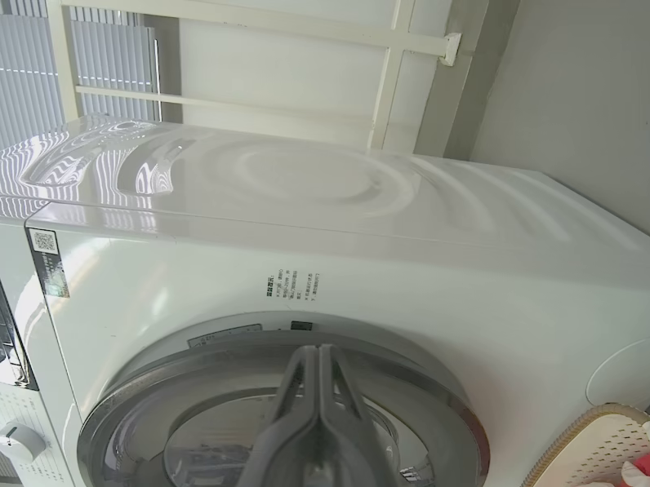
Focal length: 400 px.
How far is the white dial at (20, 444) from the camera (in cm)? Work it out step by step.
Real size ≈ 5.8 cm
Edges: (3, 427), (34, 458)
Apparent size = √((34 - 3)² + (458 - 427)²) = 44 px
Distance = focal length × real size / apparent size = 400 × 5.8 / 44 = 52.7 cm
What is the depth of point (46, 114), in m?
1.18
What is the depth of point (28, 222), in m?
0.36
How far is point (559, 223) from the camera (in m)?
0.49
